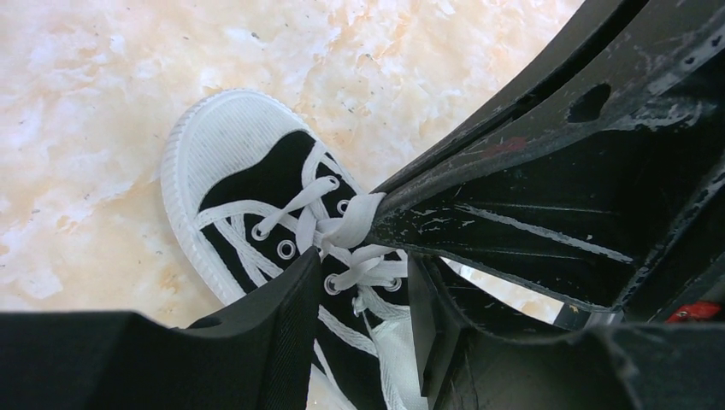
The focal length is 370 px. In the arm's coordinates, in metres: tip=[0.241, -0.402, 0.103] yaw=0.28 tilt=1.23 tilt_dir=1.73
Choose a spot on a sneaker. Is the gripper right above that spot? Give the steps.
Sneaker: pixel (265, 200)
Going straight down, the gripper lands at: (368, 253)
Offset right in the image ≈ -0.040 m
Offset up in the image ≈ 0.032 m
Image right, in the arm's axes = (cos(yaw), sin(yaw)) = (cos(0.28), sin(0.28)) = (0.961, 0.276)
Image up, in the arm's axes = (-sin(yaw), cos(yaw)) = (-0.276, 0.961)
Move = offset right * image right + offset up * image up = -0.040 * (0.961, 0.276) + 0.032 * (-0.276, 0.961) = (-0.047, 0.020) m
Goal = tip + move = (0.241, -0.402) + (-0.047, 0.020) = (0.194, -0.382) m
Distance to move = sqrt((-0.047)^2 + 0.020^2) = 0.051 m
Lined up (within 0.02 m)? 0.051 >= 0.02, so no
